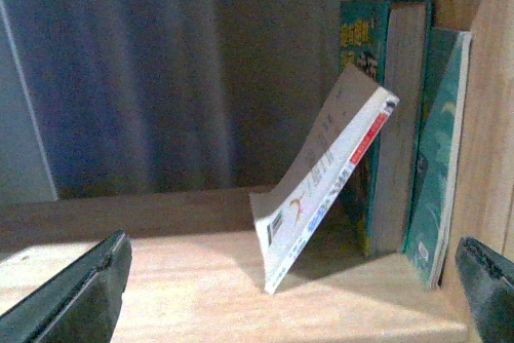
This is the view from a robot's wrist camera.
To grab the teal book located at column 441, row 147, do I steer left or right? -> right
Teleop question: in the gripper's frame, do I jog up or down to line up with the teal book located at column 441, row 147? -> down
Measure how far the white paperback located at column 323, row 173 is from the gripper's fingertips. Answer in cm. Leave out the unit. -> 27.5
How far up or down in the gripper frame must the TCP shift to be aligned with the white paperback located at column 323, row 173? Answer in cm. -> 12.5 down
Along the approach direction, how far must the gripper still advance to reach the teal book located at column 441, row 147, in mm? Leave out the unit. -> 218
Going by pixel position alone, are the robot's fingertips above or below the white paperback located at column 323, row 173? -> below
